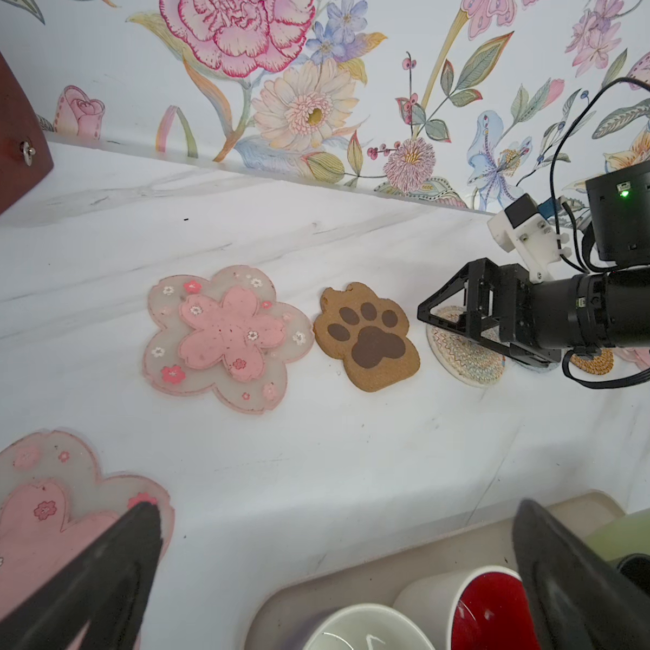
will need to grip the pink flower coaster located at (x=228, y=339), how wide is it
In reality, the pink flower coaster located at (x=228, y=339) is 14.0 cm wide.
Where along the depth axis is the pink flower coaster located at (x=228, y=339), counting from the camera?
The pink flower coaster located at (x=228, y=339) appears at a camera distance of 33.5 cm.
